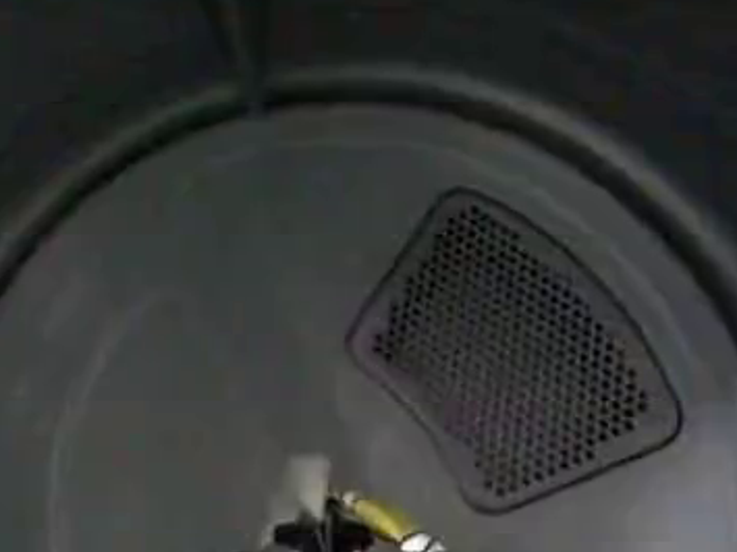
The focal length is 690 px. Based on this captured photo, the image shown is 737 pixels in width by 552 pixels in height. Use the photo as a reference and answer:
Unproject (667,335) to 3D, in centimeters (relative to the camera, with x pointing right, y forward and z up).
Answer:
(18.6, 45.6, -3.8)

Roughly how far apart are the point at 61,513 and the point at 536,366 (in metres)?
0.334

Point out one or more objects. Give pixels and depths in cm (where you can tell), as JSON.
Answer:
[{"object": "small white scrap", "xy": [306, 486]}, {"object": "drum", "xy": [131, 393], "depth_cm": 45.7}]

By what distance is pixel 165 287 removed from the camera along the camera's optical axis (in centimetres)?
47.1

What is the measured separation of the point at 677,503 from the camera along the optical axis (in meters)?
0.443

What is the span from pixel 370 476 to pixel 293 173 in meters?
0.217

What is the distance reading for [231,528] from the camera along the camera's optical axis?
45.6 cm

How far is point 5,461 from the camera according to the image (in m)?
0.429

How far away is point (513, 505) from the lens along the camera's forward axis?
1.479ft

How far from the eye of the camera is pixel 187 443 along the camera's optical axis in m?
0.458

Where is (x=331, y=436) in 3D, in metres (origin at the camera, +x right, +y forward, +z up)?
(-0.027, 0.470, -0.112)

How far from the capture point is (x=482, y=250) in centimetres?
47.2

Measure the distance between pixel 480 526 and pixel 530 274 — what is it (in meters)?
0.168

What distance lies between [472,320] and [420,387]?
0.056 meters

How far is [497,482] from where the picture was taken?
1.490 feet
